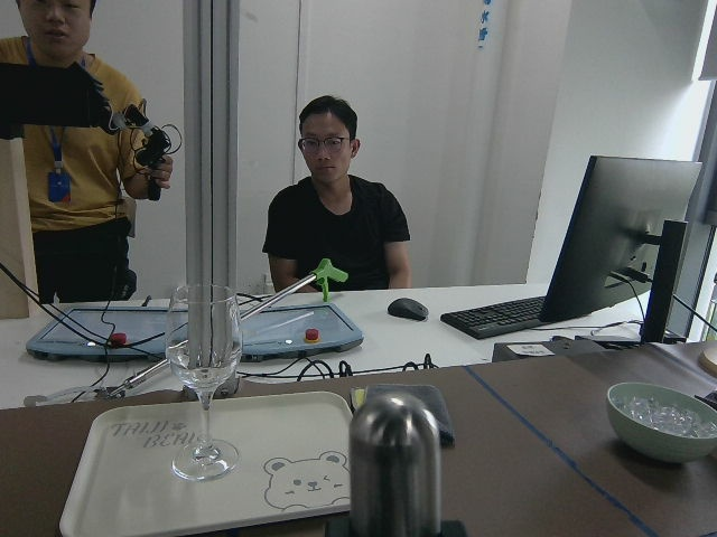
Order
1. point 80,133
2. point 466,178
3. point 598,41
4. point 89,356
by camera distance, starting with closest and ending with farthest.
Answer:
point 89,356, point 80,133, point 598,41, point 466,178

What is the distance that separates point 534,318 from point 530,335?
88mm

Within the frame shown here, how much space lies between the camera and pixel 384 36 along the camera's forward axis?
255.4 centimetres

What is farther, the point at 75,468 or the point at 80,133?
the point at 80,133

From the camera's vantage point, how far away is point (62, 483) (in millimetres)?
523

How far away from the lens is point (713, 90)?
2.475 metres

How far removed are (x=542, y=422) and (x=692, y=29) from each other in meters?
2.438

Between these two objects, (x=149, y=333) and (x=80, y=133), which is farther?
(x=80, y=133)

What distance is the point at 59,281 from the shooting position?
149.7 centimetres

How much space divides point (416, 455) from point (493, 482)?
492 millimetres

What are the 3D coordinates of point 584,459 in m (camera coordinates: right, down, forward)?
(0.273, 0.228, 0.630)

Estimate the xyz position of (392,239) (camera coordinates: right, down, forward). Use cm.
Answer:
(11.6, -10.9, 179.7)

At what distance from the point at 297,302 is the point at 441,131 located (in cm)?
174.8

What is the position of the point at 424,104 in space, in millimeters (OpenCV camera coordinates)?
(338, -872, 2719)

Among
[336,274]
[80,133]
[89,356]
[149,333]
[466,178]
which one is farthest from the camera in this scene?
[466,178]

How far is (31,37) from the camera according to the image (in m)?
1.377

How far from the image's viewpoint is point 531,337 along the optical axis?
49.91 inches

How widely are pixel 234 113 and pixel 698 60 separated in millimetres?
2613

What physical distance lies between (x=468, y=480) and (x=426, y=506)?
481mm

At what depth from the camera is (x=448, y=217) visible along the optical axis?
2826 mm

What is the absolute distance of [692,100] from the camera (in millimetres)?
2471

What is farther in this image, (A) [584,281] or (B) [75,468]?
(A) [584,281]

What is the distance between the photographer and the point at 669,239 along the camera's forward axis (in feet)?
3.385
